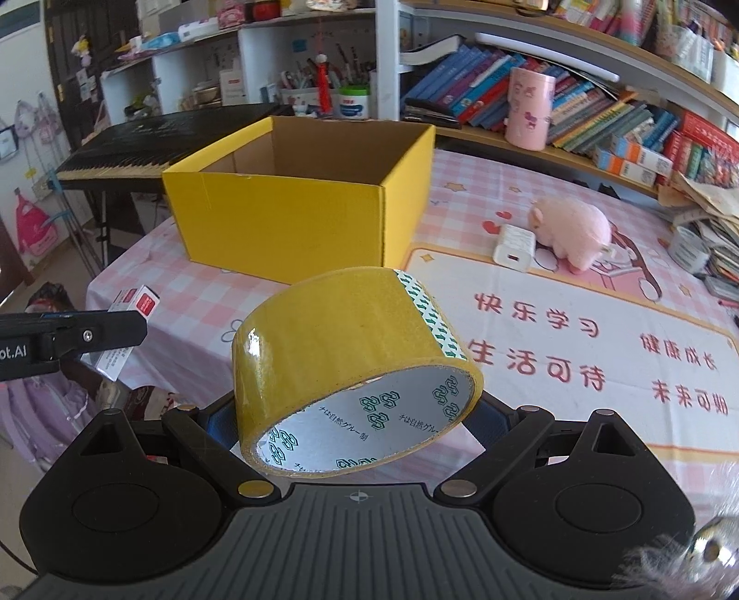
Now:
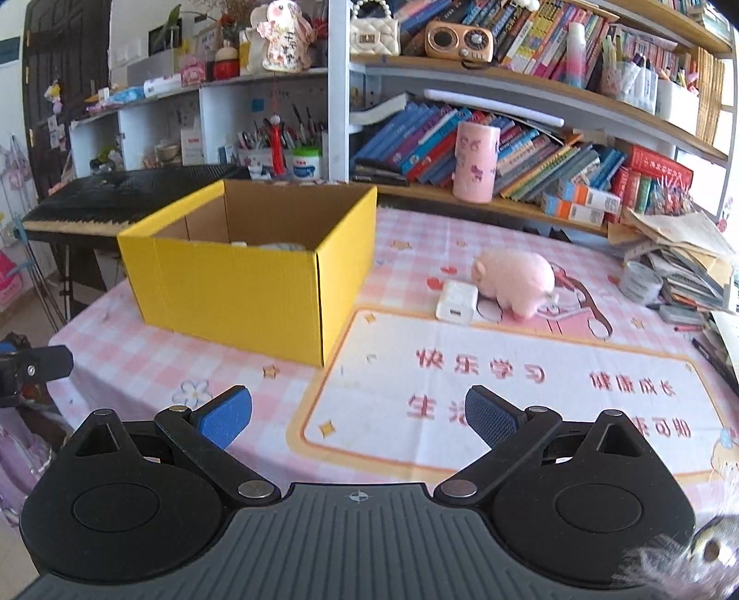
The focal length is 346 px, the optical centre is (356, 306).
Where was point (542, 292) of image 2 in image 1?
[599, 245]
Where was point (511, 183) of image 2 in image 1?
[564, 133]
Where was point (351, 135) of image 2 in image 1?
[401, 75]
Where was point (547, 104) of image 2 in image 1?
[602, 58]
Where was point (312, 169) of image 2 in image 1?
[360, 108]
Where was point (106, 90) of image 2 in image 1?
[138, 38]
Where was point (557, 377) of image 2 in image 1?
[610, 334]
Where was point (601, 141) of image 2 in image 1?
[654, 102]
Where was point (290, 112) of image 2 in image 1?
[334, 52]
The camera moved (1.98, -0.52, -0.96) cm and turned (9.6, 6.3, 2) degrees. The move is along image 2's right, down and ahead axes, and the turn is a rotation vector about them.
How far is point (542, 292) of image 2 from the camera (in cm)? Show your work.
Same point in image 1: (599, 245)
Lens distortion: too large to triangulate
Estimated depth: about 35.5 cm
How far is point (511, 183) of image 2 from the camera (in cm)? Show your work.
Same point in image 1: (564, 133)
Lens distortion: too large to triangulate
Estimated depth: about 67.7 cm
